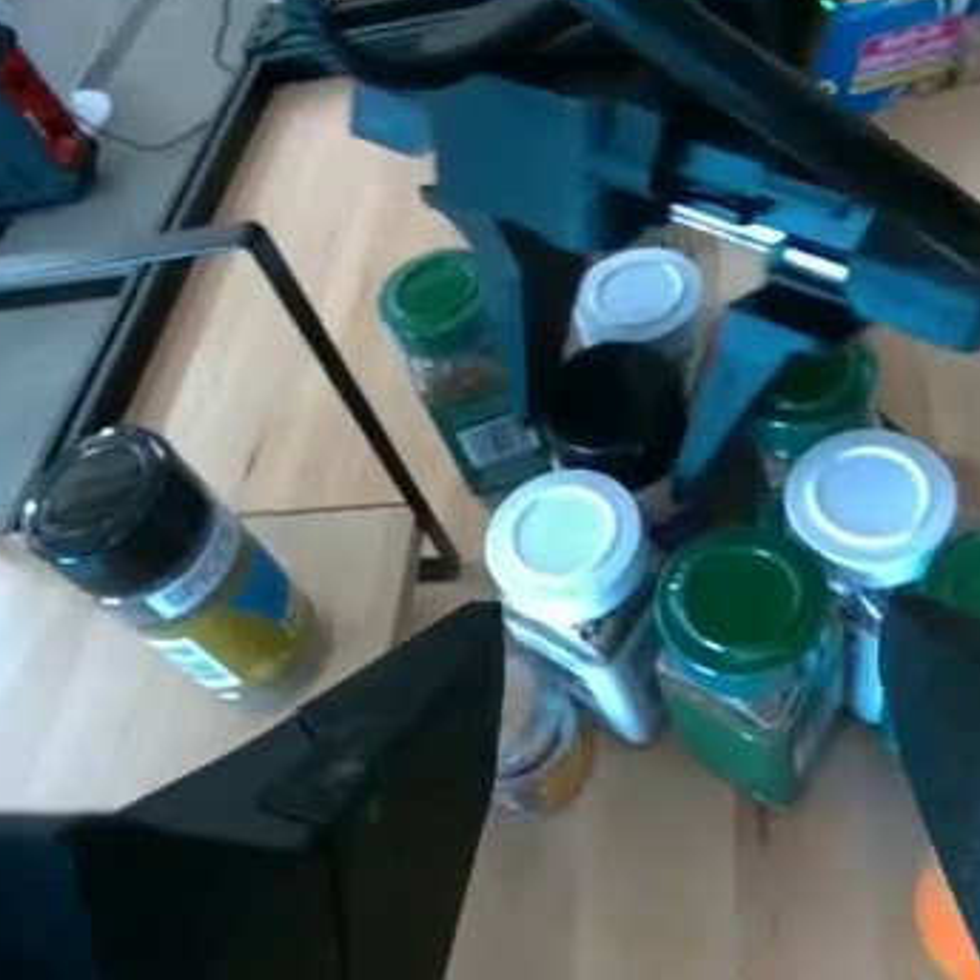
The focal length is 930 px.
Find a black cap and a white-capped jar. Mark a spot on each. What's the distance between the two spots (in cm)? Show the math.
Black cap: pixel (121, 511), depth ≈ 23.9 cm
White-capped jar: pixel (565, 537), depth ≈ 25.7 cm
Offset in the image plane ≈ 11.5 cm
Depth offset = 25.7 - 23.9 = 1.8 cm
Total distance = √(offset in the image plane² + depth offset²) = √(11.5² + 1.8²) = 11.6 cm
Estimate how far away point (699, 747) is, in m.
0.29
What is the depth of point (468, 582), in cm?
38.3
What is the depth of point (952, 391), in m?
0.39
